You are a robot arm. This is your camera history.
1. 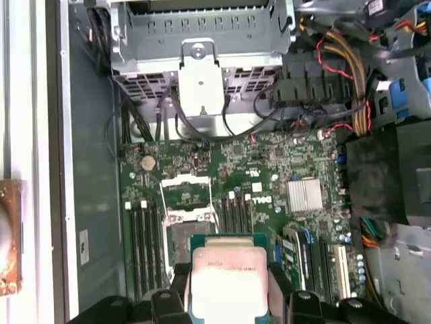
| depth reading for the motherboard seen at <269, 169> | 37 cm |
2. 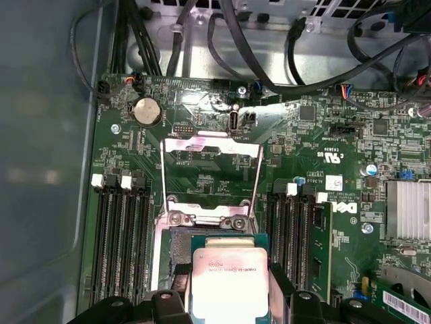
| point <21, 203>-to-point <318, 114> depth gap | 7 cm |
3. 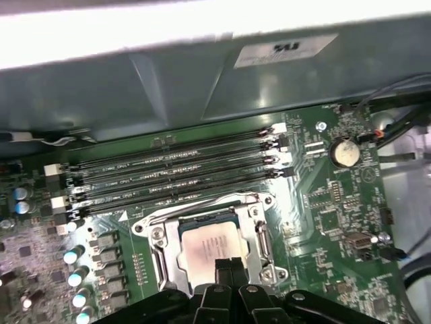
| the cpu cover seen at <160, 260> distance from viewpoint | 18 cm |
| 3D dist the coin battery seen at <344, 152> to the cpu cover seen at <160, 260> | 15 cm |
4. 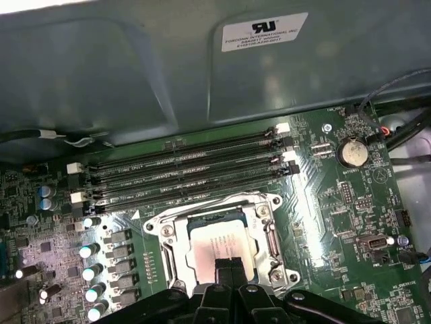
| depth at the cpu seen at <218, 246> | 19 cm |
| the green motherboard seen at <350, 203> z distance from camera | 20 cm |
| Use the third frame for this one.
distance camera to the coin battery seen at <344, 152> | 20 cm |
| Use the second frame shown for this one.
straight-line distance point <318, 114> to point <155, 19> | 16 cm |
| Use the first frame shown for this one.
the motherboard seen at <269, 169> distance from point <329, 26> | 18 cm |
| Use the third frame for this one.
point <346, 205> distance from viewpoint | 21 cm |
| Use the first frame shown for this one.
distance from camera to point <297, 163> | 37 cm |
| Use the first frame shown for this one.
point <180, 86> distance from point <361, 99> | 20 cm |
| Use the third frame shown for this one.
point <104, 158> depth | 18 cm |
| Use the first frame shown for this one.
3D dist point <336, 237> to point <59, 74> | 37 cm |
